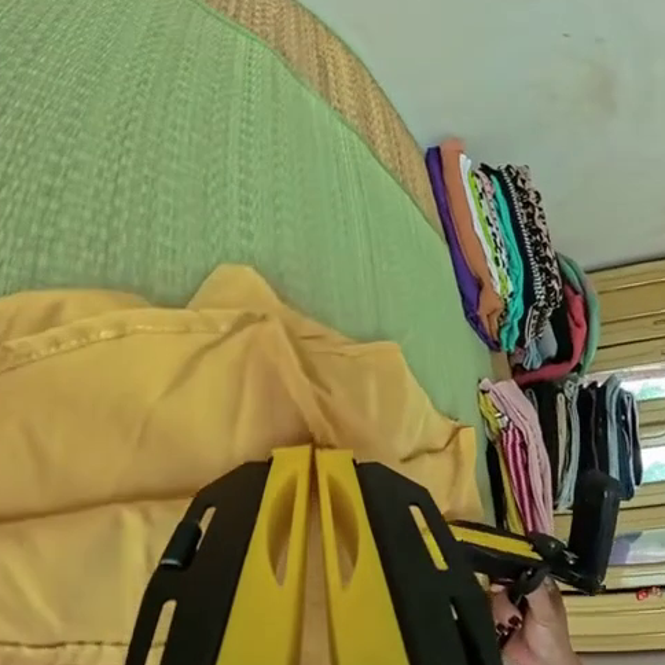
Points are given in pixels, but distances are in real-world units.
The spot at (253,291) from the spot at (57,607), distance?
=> About 7.7 inches.
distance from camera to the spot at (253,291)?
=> About 9.4 inches.
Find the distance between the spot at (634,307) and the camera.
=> About 68.4 inches.
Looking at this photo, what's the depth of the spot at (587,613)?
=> About 56.9 inches.
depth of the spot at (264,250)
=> About 13.2 inches.
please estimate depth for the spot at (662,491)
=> About 58.2 inches.
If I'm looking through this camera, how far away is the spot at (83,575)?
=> About 4.4 inches.
